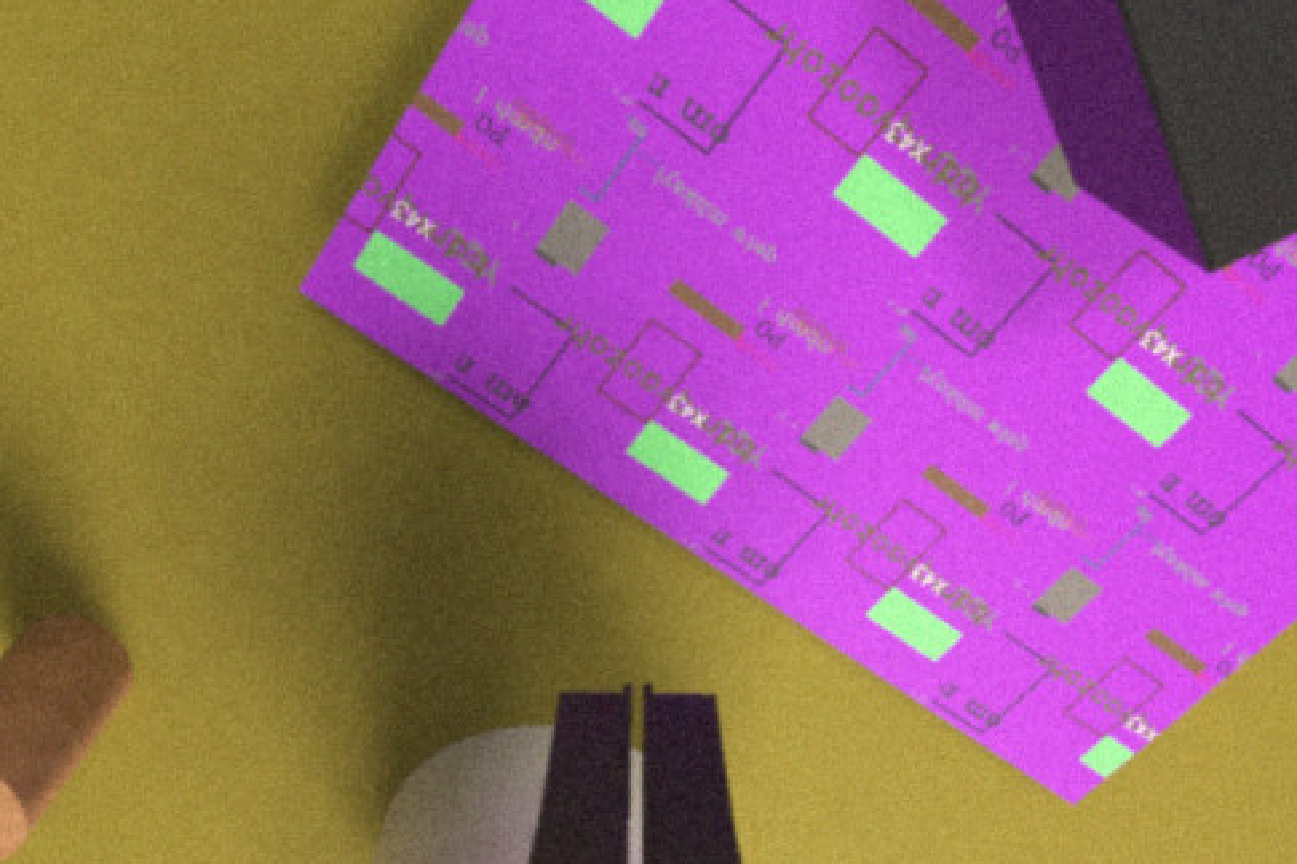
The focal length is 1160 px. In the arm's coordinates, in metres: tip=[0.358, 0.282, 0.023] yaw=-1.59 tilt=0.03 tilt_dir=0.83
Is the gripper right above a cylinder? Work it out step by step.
Cylinder: at (12, 742)
Where the gripper would land: (653, 383)
Gap right in the picture ≈ -0.102 m
Gap up in the picture ≈ -0.055 m
Picture right, in the arm's axes = (cos(yaw), sin(yaw)) = (cos(-1.59), sin(-1.59)) = (-0.019, -1.000)
Picture up, in the arm's axes = (-sin(yaw), cos(yaw)) = (1.000, -0.019)
Move = gap right × picture right + gap up × picture up = -0.102 × (-0.019, -1.000) + (-0.055) × (1.000, -0.019) = (-0.053, 0.103) m
Target = tip + move = (0.358, 0.282) + (-0.053, 0.103) = (0.305, 0.385) m
Length of the move = √((-0.053)² + 0.103²) = 0.116 m
Lined up (within 0.02 m)? 0.116 ≥ 0.02, so no
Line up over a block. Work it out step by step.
Block: at (1242, 36)
Where the gripper would land: (653, 383)
Gap right in the picture ≈ 0.057 m
Gap up in the picture ≈ 0.055 m
Picture right, in the arm's axes = (cos(yaw), sin(yaw)) = (cos(-1.59), sin(-1.59)) = (-0.019, -1.000)
Picture up, in the arm's axes = (-sin(yaw), cos(yaw)) = (1.000, -0.019)
Move = gap right × picture right + gap up × picture up = 0.057 × (-0.019, -1.000) + 0.055 × (1.000, -0.019) = (0.054, -0.058) m
Target = tip + move = (0.358, 0.282) + (0.054, -0.058) = (0.412, 0.224) m
Length of the move = √(0.054² + (-0.058)²) = 0.079 m
Lined up already (within 0.02 m)? 0.079 ≥ 0.02, so no
